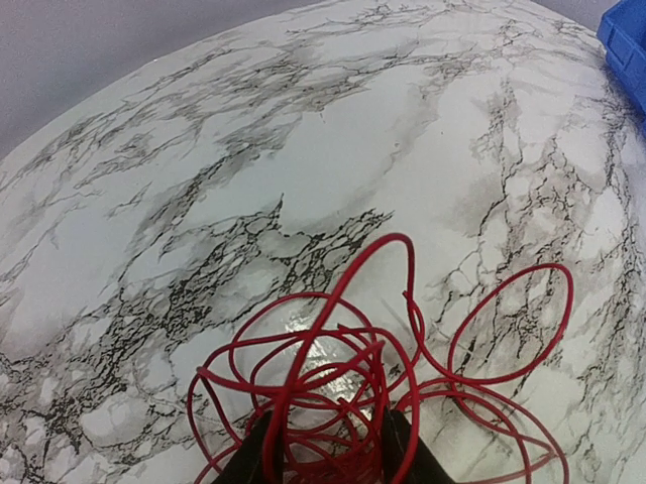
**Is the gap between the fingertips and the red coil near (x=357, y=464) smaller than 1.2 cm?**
no

